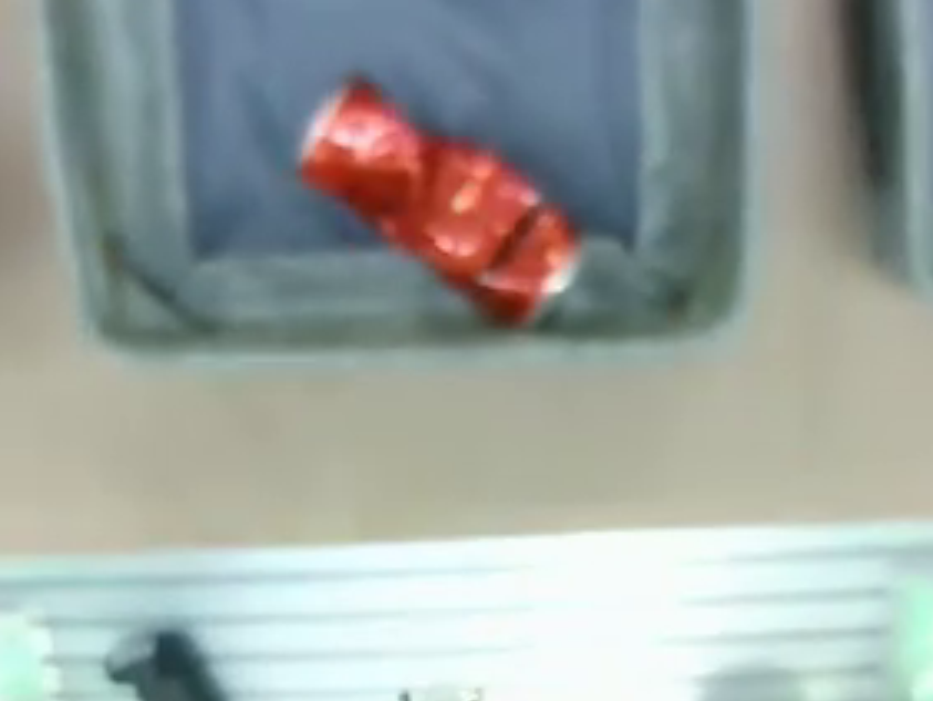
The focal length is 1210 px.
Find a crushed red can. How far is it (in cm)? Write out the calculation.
Position in the image: (446, 204)
Edges: (323, 111), (564, 288)
Size in the image = √((564 − 323)² + (288 − 111)²) = 299 px
Actual size ≈ 12.7 cm
Distance from the camera = focal length × actual size / size in the image = 1210 × 12.7 / 299 = 51.4 cm
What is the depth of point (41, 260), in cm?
56.8
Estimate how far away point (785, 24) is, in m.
0.51
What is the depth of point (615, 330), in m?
0.51
